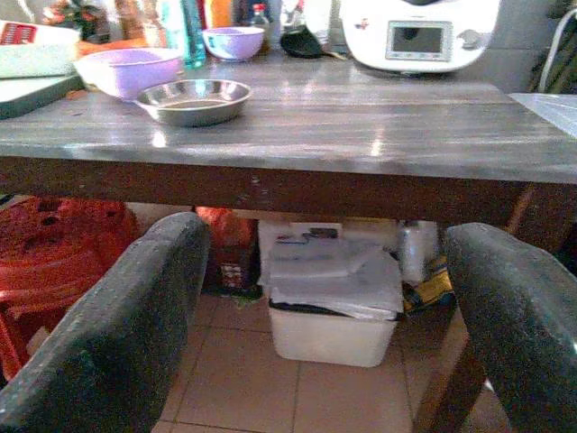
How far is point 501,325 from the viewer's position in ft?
0.241

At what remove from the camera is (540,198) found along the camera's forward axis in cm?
38.2

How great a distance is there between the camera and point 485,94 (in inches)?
23.42

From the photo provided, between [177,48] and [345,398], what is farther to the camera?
[345,398]

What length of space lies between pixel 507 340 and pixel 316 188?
0.341 meters

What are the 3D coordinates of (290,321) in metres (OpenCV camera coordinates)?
(0.010, 0.270, 0.896)

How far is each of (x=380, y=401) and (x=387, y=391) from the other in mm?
34

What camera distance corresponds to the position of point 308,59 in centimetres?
85.8

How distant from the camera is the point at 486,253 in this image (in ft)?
0.268

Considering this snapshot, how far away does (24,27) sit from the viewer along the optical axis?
0.642m

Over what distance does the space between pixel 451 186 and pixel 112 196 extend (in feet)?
1.324

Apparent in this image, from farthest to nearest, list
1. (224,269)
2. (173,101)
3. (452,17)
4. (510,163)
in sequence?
(224,269), (452,17), (173,101), (510,163)

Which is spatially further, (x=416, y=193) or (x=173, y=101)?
(x=173, y=101)

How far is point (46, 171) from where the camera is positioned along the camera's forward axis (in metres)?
0.444

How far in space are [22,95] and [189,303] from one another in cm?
59.3

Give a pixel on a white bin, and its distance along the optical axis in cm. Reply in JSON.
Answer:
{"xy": [330, 311], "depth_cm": 85.2}

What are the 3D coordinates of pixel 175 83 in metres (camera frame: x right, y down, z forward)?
(-0.165, -0.191, 0.540)

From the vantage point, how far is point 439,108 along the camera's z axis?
0.524 m
